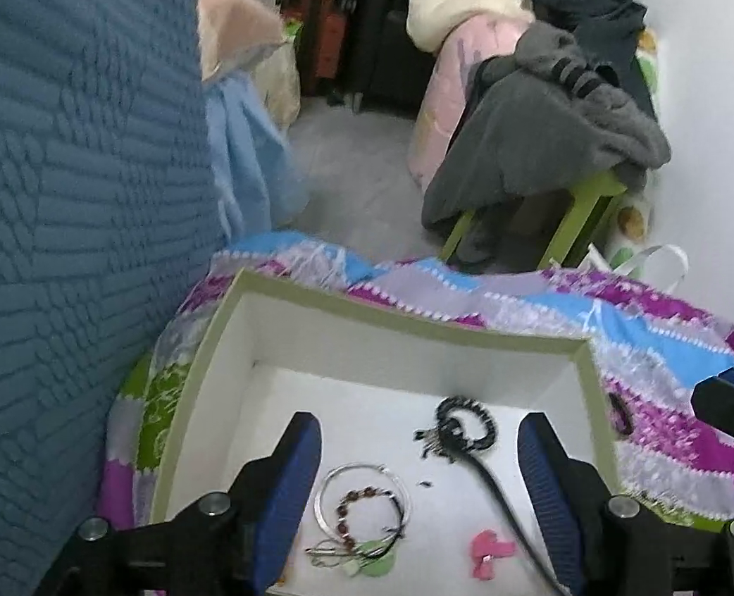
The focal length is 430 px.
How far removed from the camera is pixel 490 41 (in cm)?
85.8

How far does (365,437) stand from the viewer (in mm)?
319

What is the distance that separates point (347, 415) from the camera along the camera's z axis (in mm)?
329

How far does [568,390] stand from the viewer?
282 millimetres

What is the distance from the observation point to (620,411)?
35.9 cm

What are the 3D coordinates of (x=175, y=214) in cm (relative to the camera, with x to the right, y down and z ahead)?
(-13.5, -5.8, 28.0)

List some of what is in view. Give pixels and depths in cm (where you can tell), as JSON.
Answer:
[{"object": "silver bangle", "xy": [353, 473]}, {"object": "beaded bracelet", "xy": [371, 512]}, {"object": "white box", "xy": [198, 382], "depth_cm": 22.7}]

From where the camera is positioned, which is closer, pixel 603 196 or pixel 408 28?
pixel 603 196

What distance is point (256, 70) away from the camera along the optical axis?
1.788 feet

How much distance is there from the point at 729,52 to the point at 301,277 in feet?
3.147

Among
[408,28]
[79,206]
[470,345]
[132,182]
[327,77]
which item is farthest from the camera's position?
[327,77]

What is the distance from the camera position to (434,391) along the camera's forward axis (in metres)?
0.341

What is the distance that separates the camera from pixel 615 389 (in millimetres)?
376

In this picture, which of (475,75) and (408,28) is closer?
(475,75)

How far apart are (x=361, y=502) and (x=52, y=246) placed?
0.252 m

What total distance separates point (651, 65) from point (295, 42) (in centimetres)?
101.9

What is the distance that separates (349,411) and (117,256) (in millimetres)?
206

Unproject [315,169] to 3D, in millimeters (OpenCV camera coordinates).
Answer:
(-160, -383, 1255)
